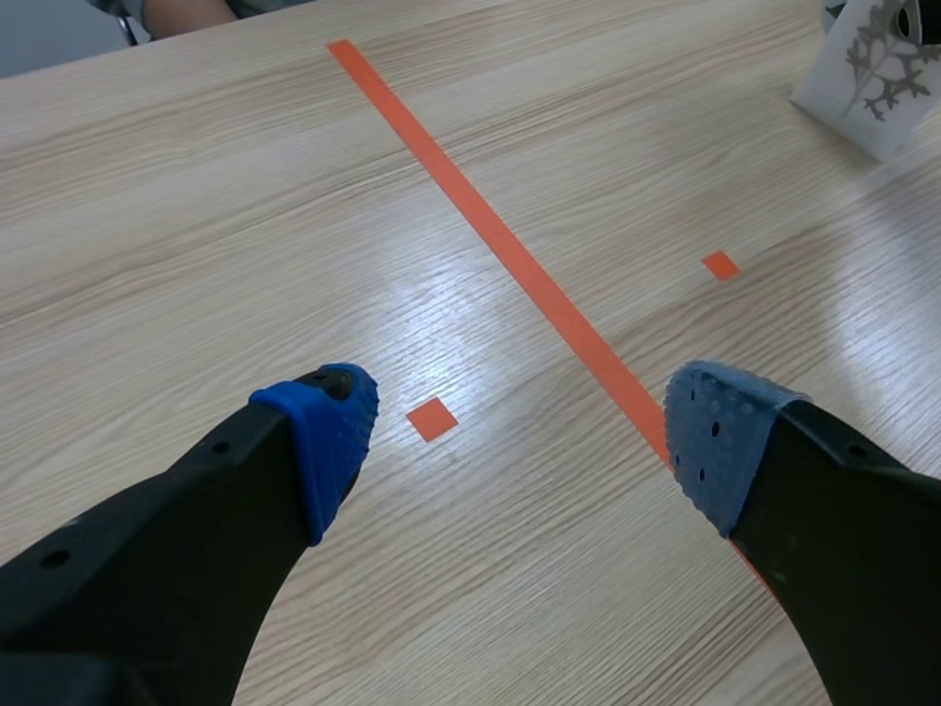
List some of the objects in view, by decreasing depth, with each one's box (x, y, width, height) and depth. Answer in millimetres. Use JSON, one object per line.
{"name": "orange square sticker", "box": [701, 250, 40, 31], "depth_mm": 363}
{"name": "orange tape strip", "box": [328, 40, 342, 428], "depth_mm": 321}
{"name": "orange square sticker", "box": [407, 397, 50, 46], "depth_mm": 306}

